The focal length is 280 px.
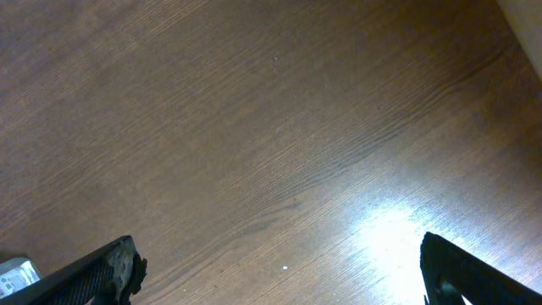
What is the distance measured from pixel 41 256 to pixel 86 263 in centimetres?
35.8

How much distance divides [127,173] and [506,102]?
19.91 inches

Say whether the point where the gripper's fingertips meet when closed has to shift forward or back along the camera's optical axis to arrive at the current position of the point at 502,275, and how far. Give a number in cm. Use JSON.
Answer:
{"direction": "back", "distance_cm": 2.9}

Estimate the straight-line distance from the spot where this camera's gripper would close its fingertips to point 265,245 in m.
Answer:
0.27

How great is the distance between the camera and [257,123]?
34.8 cm

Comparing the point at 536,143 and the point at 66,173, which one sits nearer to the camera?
the point at 66,173

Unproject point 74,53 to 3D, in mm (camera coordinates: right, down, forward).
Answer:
(-234, -118, 328)

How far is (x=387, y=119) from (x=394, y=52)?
0.09 meters

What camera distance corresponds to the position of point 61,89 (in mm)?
328

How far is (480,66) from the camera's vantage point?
36.6 centimetres

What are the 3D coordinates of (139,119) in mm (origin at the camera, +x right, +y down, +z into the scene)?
(-159, -40, 336)

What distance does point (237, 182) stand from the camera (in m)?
0.35

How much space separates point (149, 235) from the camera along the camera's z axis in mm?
341

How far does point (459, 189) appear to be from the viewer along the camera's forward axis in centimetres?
36.9

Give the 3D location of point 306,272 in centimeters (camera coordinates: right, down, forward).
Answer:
(5.0, 15.8, 35.8)

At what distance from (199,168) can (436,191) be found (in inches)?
12.40

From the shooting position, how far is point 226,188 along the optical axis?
0.35 meters

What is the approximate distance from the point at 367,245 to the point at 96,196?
1.151 ft

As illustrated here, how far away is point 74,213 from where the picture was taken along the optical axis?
0.33 metres

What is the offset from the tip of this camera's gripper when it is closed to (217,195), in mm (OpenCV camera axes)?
(-64, 20, 251)

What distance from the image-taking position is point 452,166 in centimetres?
36.7

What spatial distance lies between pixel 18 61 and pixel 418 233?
546mm

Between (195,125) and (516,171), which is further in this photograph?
(516,171)

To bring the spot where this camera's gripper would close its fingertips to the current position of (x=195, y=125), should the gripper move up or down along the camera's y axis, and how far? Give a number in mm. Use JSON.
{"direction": "up", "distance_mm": 67}
